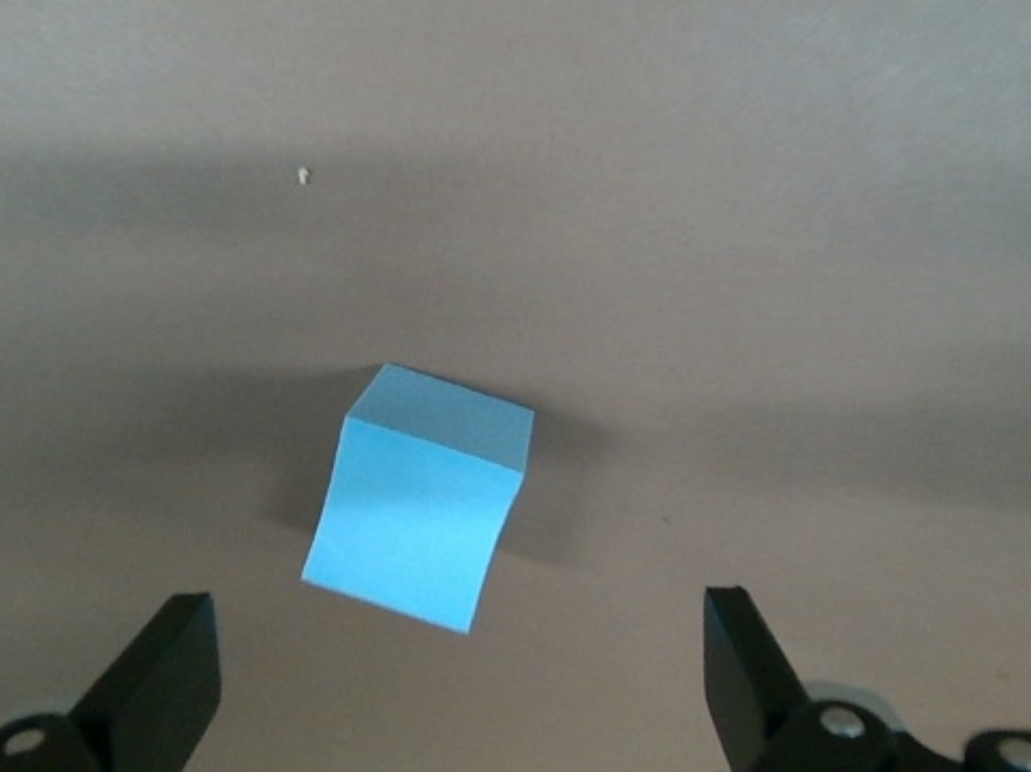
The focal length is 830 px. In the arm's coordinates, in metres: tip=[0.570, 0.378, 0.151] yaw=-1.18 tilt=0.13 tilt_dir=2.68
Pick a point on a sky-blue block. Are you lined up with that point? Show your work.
Sky-blue block: at (433, 452)
Where the gripper would land: (524, 378)
Error right in the image ≈ -0.023 m
Error up in the image ≈ -0.003 m
Image right, in the arm's axes = (cos(yaw), sin(yaw)) = (cos(-1.18), sin(-1.18)) = (0.381, -0.925)
Image up, in the arm's axes = (-sin(yaw), cos(yaw)) = (0.925, 0.381)
Move = error right · image right + error up · image up = -0.023 · (0.381, -0.925) + (-0.003) · (0.925, 0.381) = (-0.012, 0.020) m
Goal = tip + move = (0.570, 0.378) + (-0.012, 0.020) = (0.558, 0.398) m
Length of the move = √((-0.012)² + 0.020²) = 0.023 m
Lined up (within 0.02 m)? 0.023 ≥ 0.02, so no
